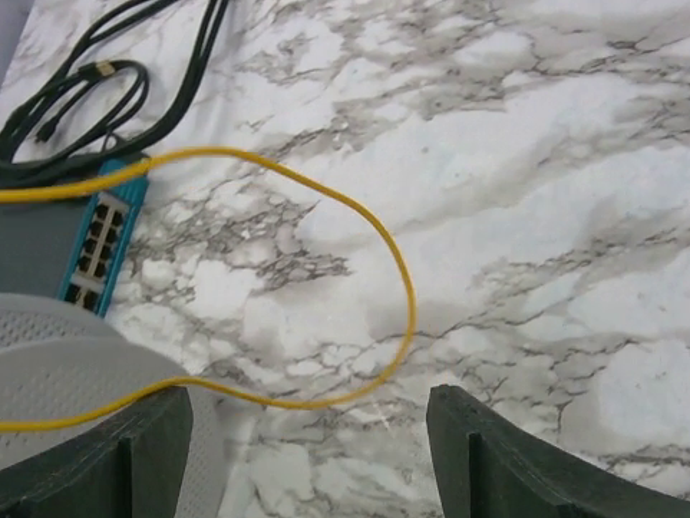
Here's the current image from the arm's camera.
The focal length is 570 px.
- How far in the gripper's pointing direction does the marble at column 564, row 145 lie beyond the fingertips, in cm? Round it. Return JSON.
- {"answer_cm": 17}
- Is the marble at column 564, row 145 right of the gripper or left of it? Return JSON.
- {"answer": "right"}
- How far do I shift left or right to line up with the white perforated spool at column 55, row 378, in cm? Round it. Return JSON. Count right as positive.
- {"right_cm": -10}
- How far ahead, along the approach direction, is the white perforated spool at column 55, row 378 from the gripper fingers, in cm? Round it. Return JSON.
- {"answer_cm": 5}
